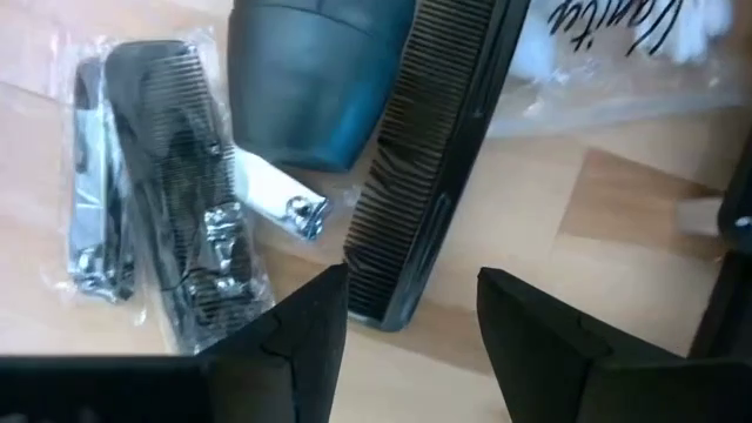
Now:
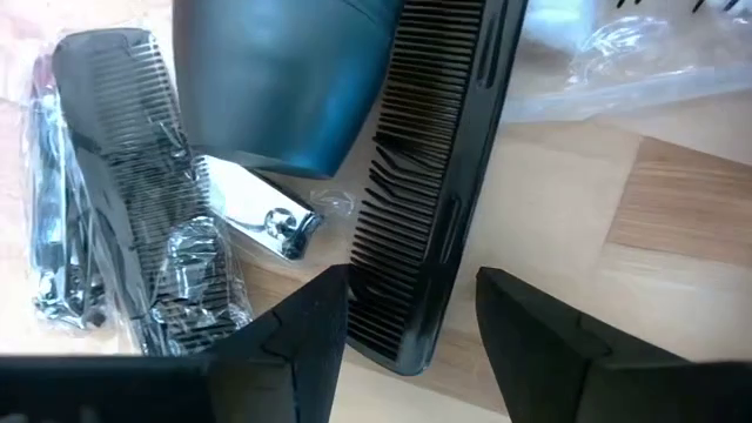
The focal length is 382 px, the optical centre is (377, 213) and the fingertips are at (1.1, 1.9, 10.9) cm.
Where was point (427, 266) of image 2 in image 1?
[414, 248]
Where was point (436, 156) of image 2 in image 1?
[429, 161]
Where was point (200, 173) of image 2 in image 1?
[229, 165]
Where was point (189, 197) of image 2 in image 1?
[219, 186]
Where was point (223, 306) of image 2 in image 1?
[245, 280]
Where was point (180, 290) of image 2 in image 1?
[211, 265]
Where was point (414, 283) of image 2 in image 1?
[401, 261]
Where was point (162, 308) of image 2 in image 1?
[193, 281]
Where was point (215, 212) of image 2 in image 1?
[241, 198]
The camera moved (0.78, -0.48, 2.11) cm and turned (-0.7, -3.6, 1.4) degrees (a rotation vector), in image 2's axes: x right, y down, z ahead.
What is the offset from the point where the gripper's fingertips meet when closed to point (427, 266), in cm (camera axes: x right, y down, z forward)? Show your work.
In image 1: (414, 248)
Lens distortion: small
With the camera's turn undone = (414, 248) rotated by (0.7, 3.6, -1.4) degrees = (439, 242)
Shift in y = 242 - 266 = -24 px
Pixels from centre = 242 - 213 = 29 px
Depth = (focal length * move down - pixels from centre * move ahead) / shift = (382 * (-0.48) - 29 * 2.11) / (-24) = (-183.36 - 61.19) / (-24) = -244.55 / (-24) = 10.2 cm
Right of the camera = (x - centre x) * depth / focal length = (427 - 377) * 10.2 / 382 = 1.3 cm
Down from the camera = (y - centre y) * depth / focal length = (266 - 213) * 10.2 / 382 = 1.4 cm
Offset = (right, down, depth) - fingertips = (1.3, 1.4, 10.2) - (1.1, 1.9, 10.9) = (0.2, -0.5, -0.7) cm
Between the fingers? yes
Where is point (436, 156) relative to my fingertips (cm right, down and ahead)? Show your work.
In image 1: (429, 161)
Lens distortion: small, but there's too little parallax to triangulate reliably
Depth by eye: about 9.5 cm
Right of the camera = (x - centre x) * depth / focal length = (436 - 377) * 9.5 / 382 = 1.5 cm
Down from the camera = (y - centre y) * depth / focal length = (156 - 213) * 9.5 / 382 = -1.4 cm
Offset = (right, down, depth) - fingertips = (1.5, -1.4, 9.5) - (1.1, 1.9, 10.9) = (0.4, -3.3, -1.4) cm
Between the fingers? no
